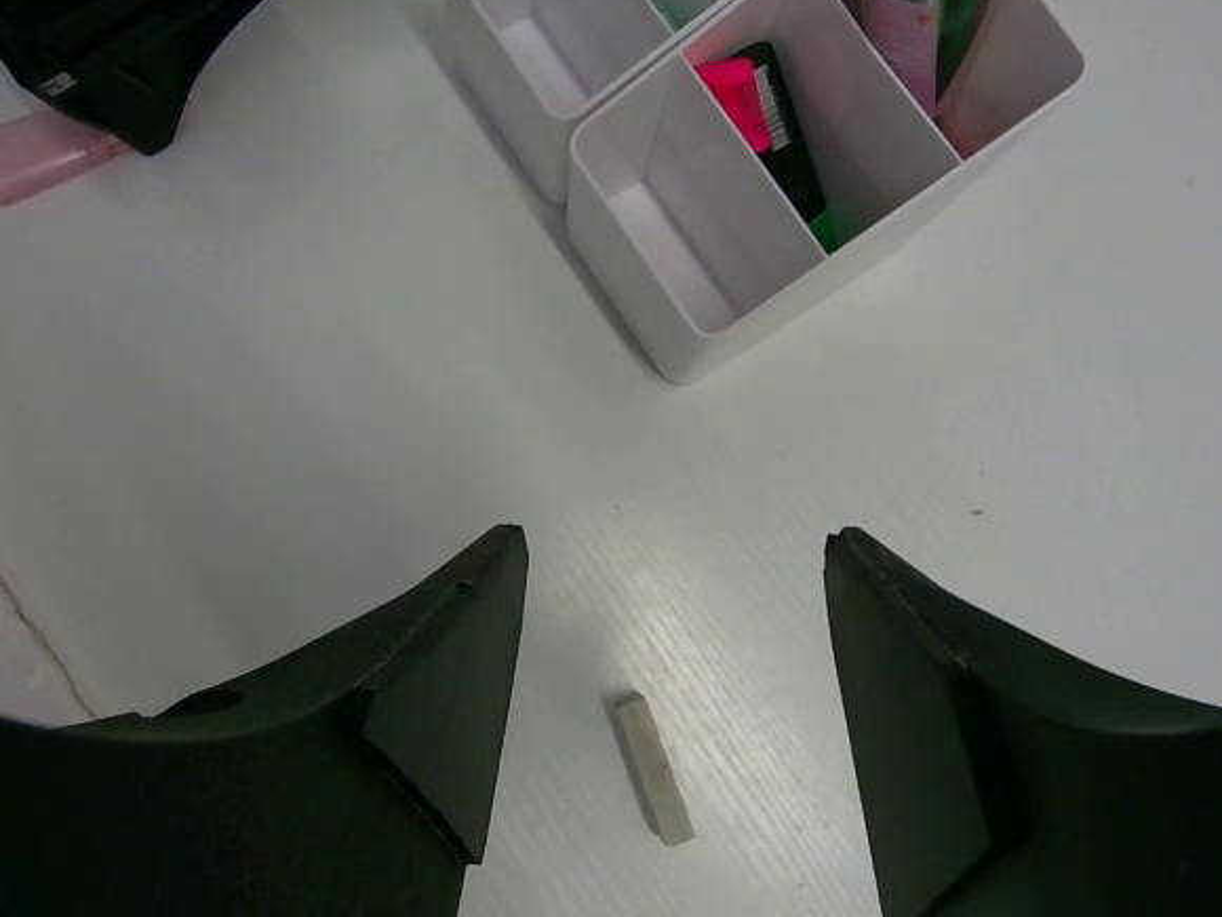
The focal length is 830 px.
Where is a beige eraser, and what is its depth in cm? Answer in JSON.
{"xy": [654, 774], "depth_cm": 31.8}
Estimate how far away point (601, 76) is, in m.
0.367
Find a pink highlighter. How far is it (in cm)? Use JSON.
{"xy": [49, 148], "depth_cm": 33.0}
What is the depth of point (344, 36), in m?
0.369
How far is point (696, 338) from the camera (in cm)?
29.9
